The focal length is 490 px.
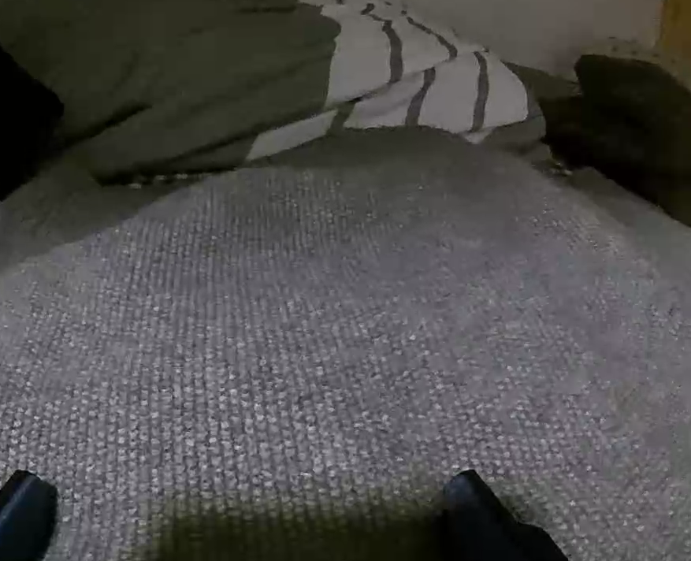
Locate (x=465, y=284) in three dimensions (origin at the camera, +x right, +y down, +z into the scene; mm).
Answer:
(50, 1, 198)

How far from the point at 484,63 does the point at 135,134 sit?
0.309 metres

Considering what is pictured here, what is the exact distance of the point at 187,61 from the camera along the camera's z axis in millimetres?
301

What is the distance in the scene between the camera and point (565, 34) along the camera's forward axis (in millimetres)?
1040

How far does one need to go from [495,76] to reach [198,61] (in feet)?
0.847

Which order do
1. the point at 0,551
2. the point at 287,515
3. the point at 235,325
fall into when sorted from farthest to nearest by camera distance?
the point at 235,325, the point at 287,515, the point at 0,551

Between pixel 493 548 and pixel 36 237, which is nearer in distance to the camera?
pixel 493 548

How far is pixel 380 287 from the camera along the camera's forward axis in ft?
0.623

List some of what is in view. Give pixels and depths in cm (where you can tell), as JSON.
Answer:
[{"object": "large grey knitted garment", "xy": [254, 329], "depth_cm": 16.2}, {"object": "crumpled dark olive garment", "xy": [663, 134]}]

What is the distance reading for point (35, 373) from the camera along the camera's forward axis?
0.430 ft

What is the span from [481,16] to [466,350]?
43.52 inches

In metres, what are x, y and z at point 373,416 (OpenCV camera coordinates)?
(0.009, 0.039, 0.138)

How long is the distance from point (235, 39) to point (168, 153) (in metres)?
0.111

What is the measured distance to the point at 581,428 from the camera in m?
0.142

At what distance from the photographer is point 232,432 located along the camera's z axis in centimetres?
12.7

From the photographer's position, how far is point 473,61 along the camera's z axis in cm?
39.6

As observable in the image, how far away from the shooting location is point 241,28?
335 mm

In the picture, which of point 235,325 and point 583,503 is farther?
point 235,325
